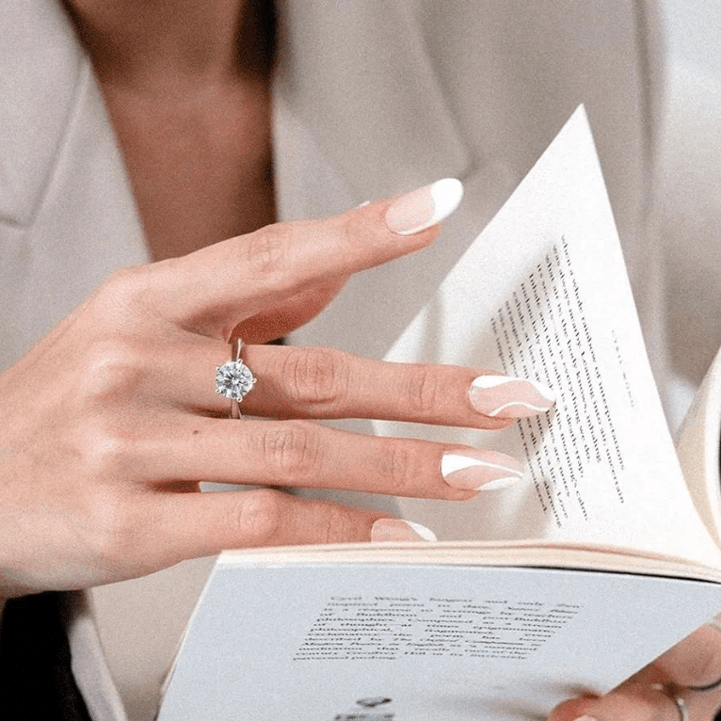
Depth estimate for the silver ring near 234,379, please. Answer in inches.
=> 12.9
